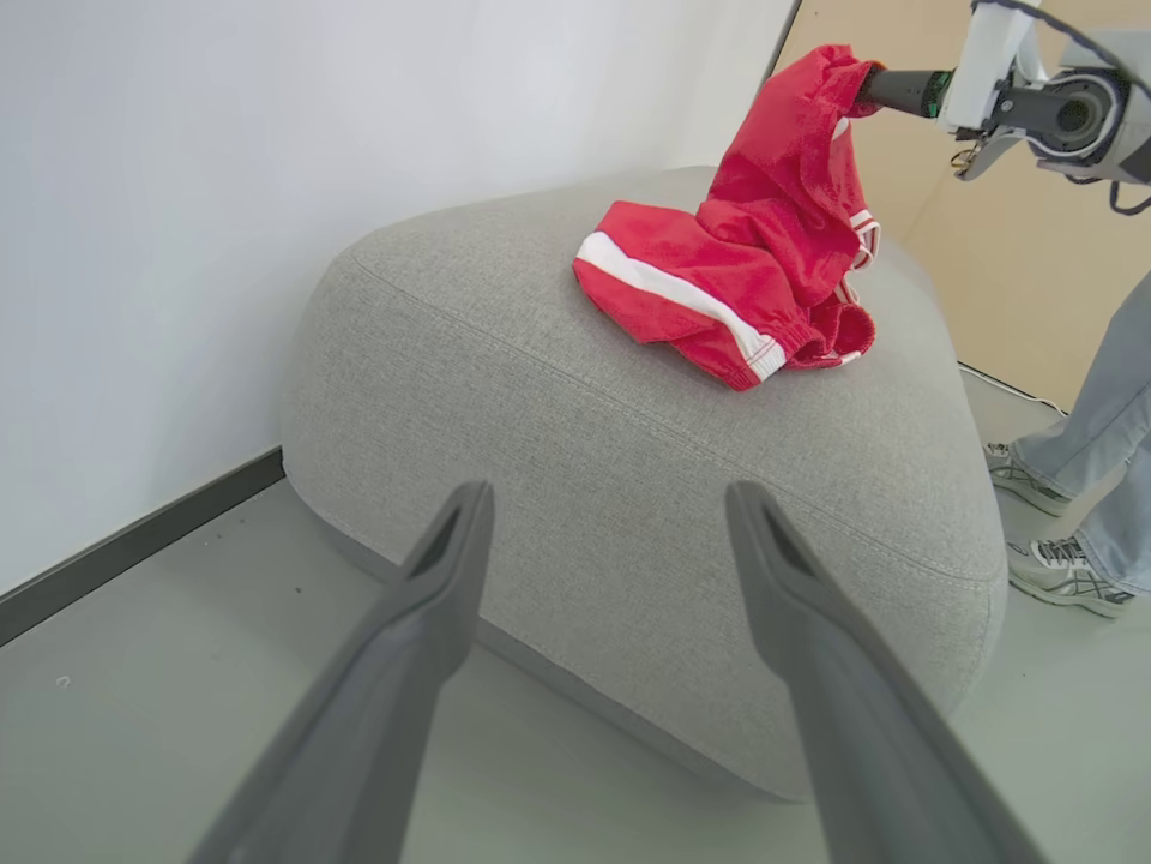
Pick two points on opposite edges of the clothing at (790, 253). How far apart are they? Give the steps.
Physical size ≈ 16.8 cm
Edges: (721, 166), (867, 349)
Size in pixels = √((867 - 721)² + (349 - 166)²) = 234 px
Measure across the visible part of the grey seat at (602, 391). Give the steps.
Physical size ≈ 49.2 cm
Edges: (357, 242), (997, 631)
Size in pixels = √((997 - 357)² + (631 - 242)²) = 749 px
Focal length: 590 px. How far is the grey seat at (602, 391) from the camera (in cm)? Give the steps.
Depth = focal length · physical size / size in pixels = 590 · 49.2 / 749 = 38.8 cm
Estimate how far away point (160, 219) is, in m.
0.376
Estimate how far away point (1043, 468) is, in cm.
113.3
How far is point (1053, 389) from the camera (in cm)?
165.2
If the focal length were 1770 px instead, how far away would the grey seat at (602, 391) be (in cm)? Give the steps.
Depth = focal length · physical size / size in pixels = 1770 · 49.2 / 749 = 116.3 cm
